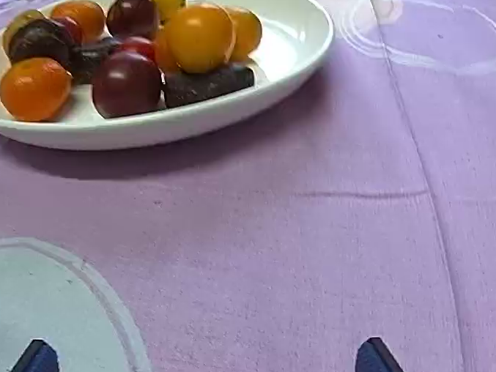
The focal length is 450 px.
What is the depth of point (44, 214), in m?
0.210
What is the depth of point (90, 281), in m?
0.181
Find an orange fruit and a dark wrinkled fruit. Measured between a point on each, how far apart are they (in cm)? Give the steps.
Orange fruit: pixel (36, 85), depth: about 23.4 cm
Dark wrinkled fruit: pixel (183, 88), depth: about 22.0 cm
Offset in the image plane: about 8.5 cm
Depth offset = 23.4 - 22.0 = 1.4 cm
Total distance = sqrt(offset in the image plane^2 + depth offset^2) = sqrt(8.5^2 + 1.4^2) = 8.6 cm
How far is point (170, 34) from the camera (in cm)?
22.3
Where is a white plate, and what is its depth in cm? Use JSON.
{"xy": [297, 25], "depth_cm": 29.8}
